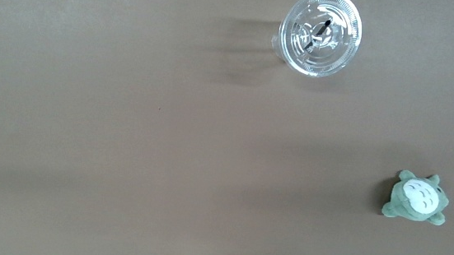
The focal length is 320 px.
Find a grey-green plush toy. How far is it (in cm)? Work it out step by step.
Location: (418, 200)
Opposite edges: (392, 192), (448, 202)
Span in pixels = sqrt((448 - 392)^2 + (202 - 192)^2) = 57 px
Physical span: about 9.5 cm
Distance from the camera = focal length * physical span / span in pixels = 320 * 9.5 / 57 = 53.3 cm
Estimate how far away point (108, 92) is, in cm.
54.0
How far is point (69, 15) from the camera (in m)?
0.502
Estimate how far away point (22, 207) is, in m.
0.603
